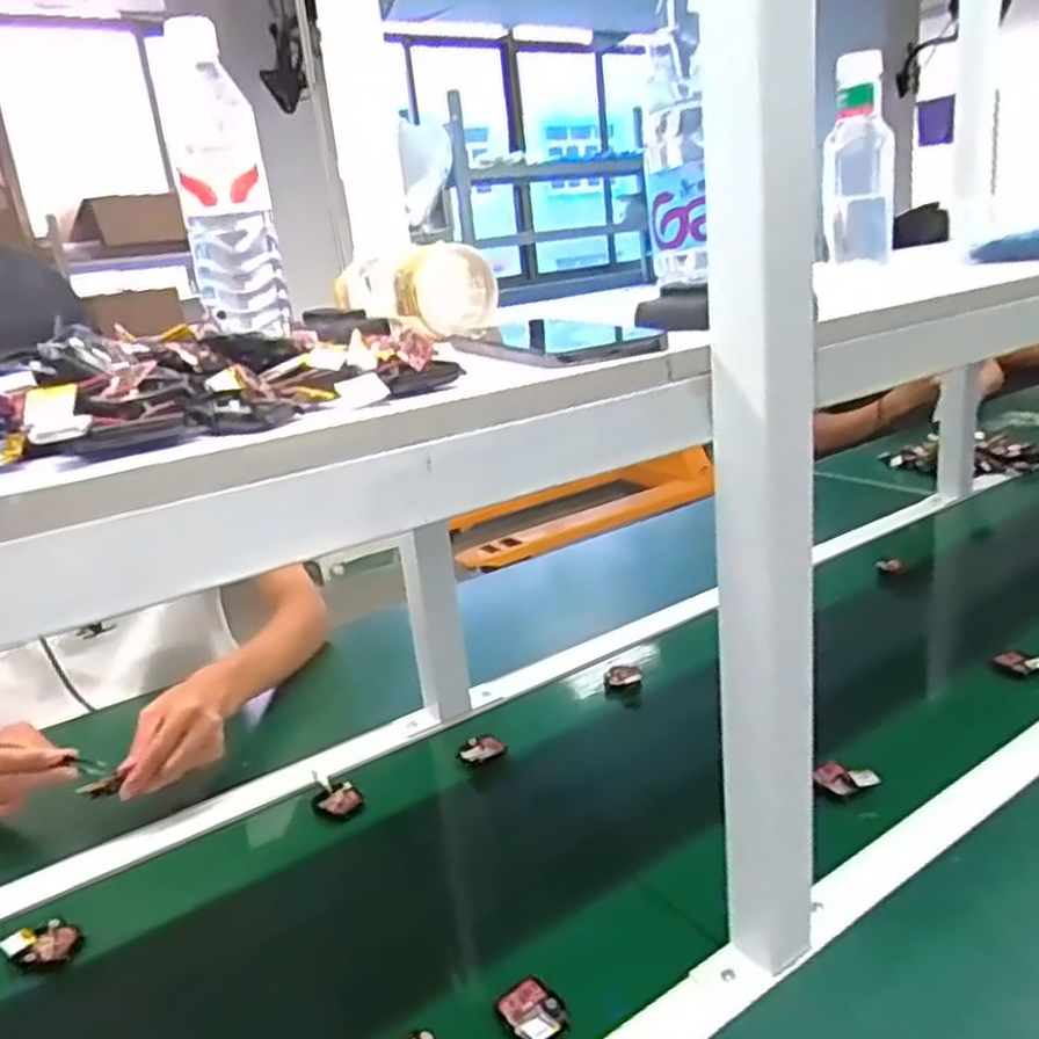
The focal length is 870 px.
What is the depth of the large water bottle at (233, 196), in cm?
58.9
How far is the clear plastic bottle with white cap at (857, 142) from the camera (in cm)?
87.3
